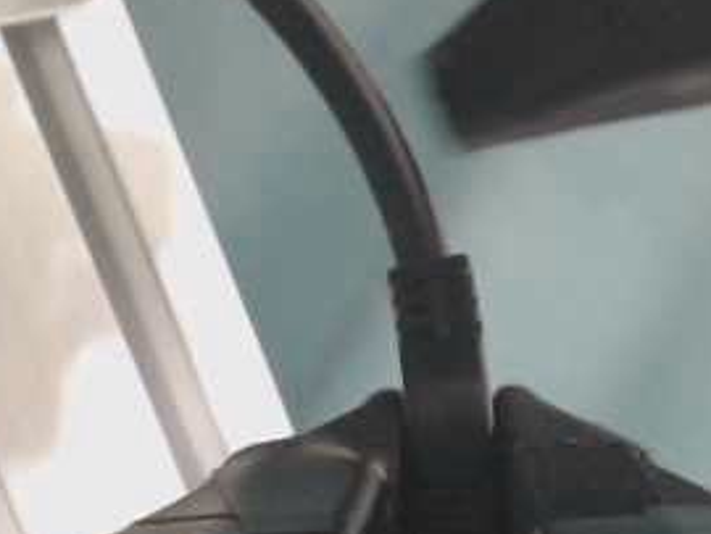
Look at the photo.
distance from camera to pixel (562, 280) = 28.9 centimeters
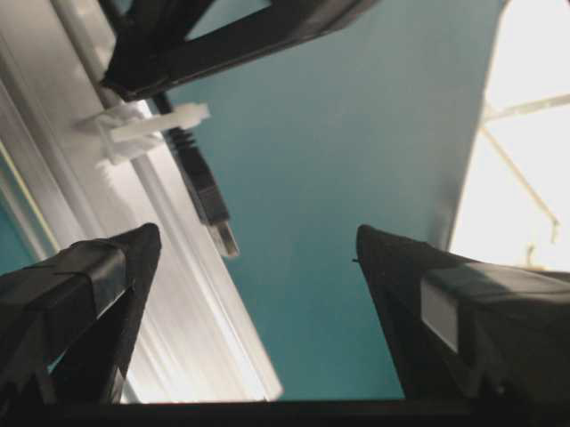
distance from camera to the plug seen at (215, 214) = 20.0 centimeters
